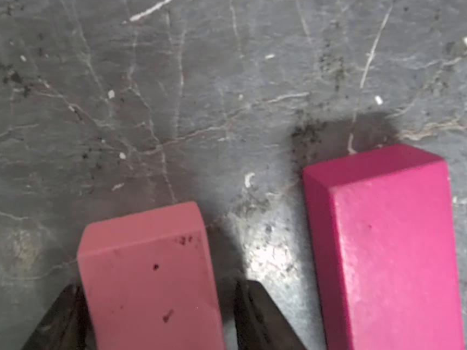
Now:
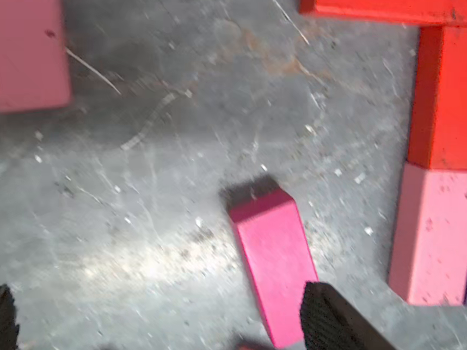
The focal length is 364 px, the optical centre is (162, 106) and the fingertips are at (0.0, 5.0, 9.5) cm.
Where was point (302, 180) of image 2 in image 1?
[440, 136]
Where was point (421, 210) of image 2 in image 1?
out of view
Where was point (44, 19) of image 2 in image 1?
out of view
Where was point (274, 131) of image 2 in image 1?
[407, 36]
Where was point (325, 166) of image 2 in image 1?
out of view
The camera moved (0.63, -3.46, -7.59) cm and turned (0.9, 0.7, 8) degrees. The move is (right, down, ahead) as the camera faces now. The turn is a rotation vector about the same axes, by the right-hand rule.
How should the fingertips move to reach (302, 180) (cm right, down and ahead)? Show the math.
Same point in image 1: (440, 136)
Lens distortion: small
Without the rotation = (440, 136) rotated by (-0.9, -0.7, -8) degrees = (435, 103)
Disparity in x = 435 - 302 = 133 px
Pixels from centre = 435 - 162 = 273 px
Depth = (focal length × move right - pixels from centre × move ahead) / disparity = (364 × 0.63 - 273 × (-7.59)) / 133 = (229.32 - (-2072.07)) / 133 = 2301.39 / 133 = 17.3 cm
Right of the camera ≈ 6.7 cm
Down from the camera ≈ 3.3 cm
From the fingertips = (right, down, depth) - fingertips = (6.7, 3.3, 17.3) - (0.0, 5.0, 9.5) = (6.7, -1.7, 7.8) cm
Between the fingers? no
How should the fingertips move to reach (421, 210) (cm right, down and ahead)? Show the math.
Same point in image 1: out of view, so can't triangulate
Depth ≈ 16.5 cm
Right of the camera ≈ 11.8 cm
Down from the camera ≈ 4.4 cm
From the fingertips = (right, down, depth) - fingertips = (11.8, 4.4, 16.5) - (0.0, 5.0, 9.5) = (11.8, -0.6, 7.0) cm
Between the fingers? no
